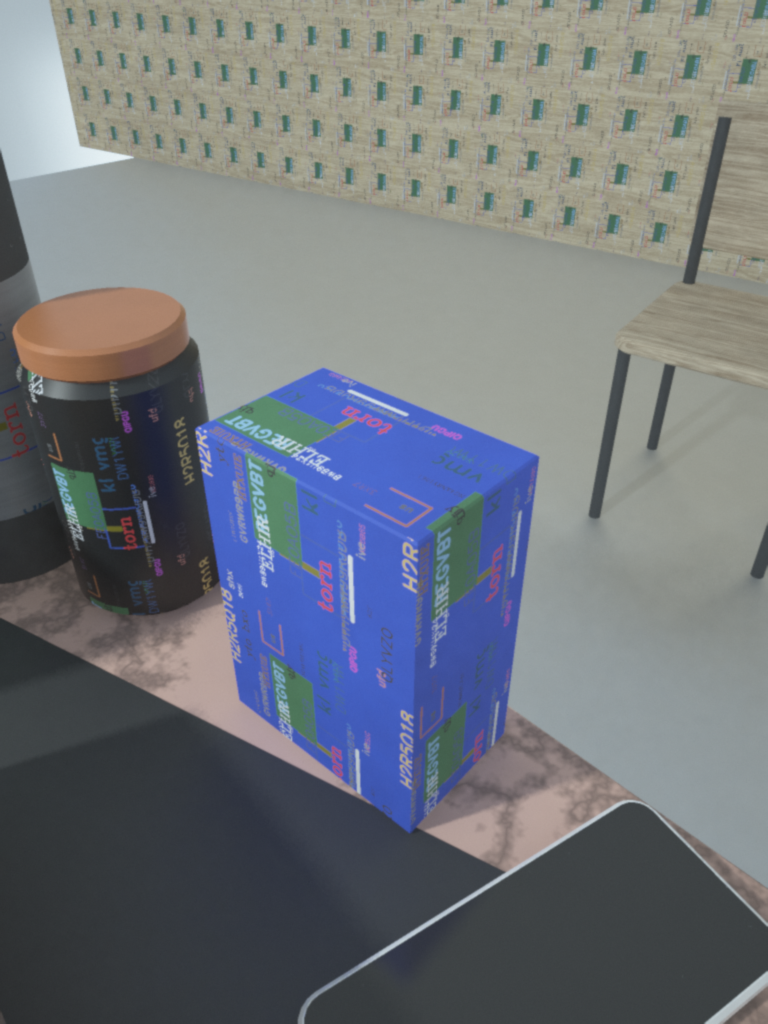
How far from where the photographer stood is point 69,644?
0.395 meters

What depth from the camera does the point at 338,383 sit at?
0.308 meters

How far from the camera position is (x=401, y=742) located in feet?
0.933

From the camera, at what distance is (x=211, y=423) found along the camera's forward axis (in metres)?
0.284

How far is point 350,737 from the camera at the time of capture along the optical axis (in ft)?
1.013

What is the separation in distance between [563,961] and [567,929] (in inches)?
0.43

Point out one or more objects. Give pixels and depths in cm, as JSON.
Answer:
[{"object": "jar", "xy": [122, 443], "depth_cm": 34.6}]

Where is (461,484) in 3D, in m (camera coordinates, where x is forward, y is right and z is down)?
(0.252, 0.024, -0.009)

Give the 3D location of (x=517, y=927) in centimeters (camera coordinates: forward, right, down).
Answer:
(27.5, 4.5, 14.1)

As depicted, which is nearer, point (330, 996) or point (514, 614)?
point (330, 996)

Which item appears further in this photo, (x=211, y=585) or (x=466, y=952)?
(x=211, y=585)

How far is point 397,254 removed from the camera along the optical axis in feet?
11.427

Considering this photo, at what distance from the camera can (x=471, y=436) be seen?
276 millimetres

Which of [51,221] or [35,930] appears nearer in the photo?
[35,930]

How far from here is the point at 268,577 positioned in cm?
29.5

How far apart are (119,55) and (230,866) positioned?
208.23 inches

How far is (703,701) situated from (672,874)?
4.297 feet

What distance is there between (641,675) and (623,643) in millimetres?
86
